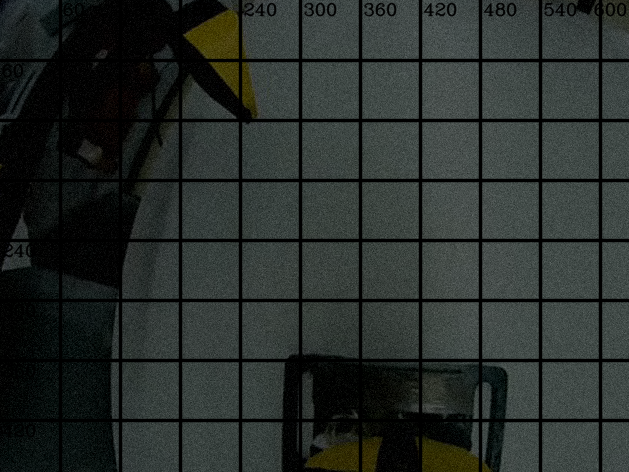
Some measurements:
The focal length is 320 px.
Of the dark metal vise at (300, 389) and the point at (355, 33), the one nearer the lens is the dark metal vise at (300, 389).
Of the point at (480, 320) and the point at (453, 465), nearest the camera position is the point at (453, 465).
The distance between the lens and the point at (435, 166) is 21 centimetres.
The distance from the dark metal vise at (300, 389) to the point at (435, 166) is 18 centimetres.
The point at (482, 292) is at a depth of 17 centimetres.
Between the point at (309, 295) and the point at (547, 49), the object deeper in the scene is the point at (547, 49).
